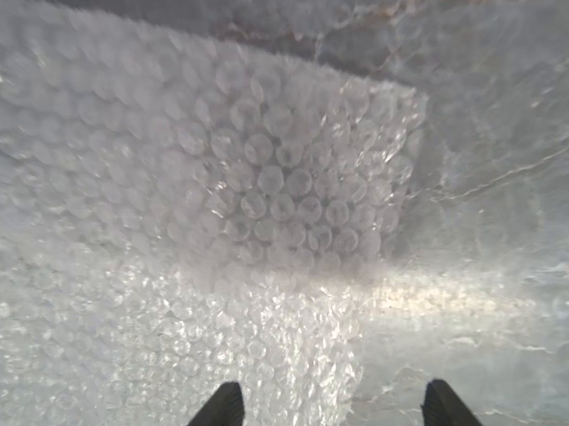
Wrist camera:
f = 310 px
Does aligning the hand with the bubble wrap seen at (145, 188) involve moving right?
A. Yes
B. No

B

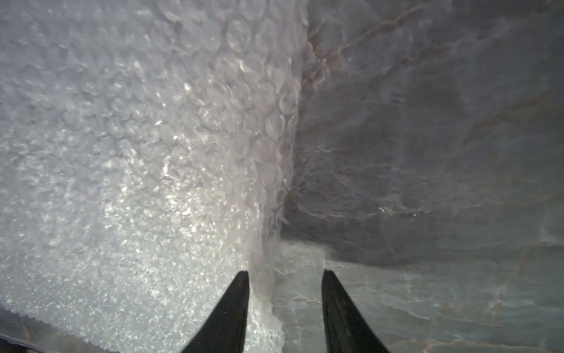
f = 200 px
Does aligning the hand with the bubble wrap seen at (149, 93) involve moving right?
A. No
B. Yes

A

